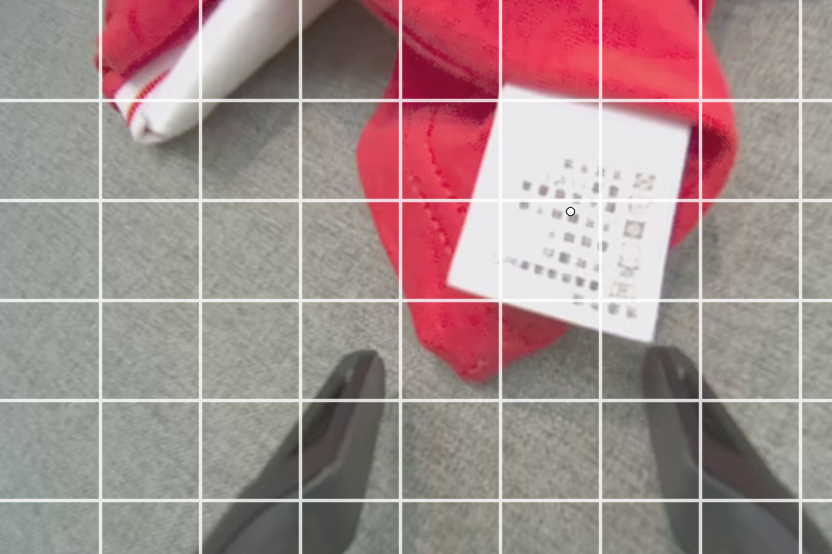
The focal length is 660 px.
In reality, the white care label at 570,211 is 0.027 m wide.
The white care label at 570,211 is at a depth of 0.087 m.
